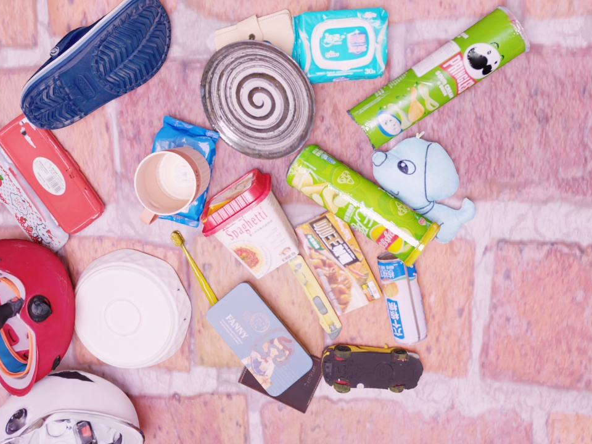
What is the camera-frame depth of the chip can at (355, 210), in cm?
79.6
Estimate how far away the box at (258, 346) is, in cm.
87.3
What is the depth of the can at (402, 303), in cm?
84.1
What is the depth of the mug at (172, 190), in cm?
78.0
